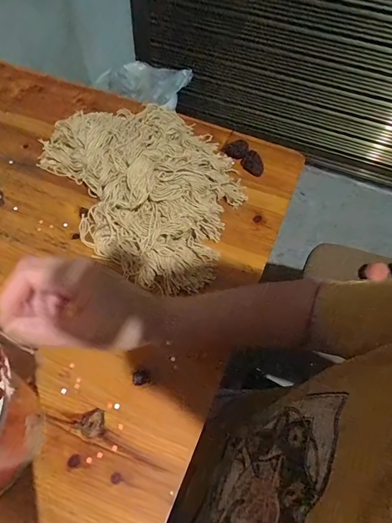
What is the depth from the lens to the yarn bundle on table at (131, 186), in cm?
52.3
